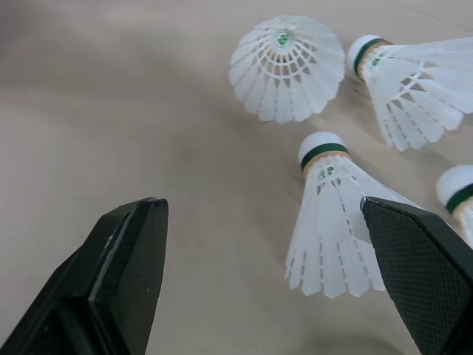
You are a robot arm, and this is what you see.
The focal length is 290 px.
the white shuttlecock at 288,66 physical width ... 70 mm.
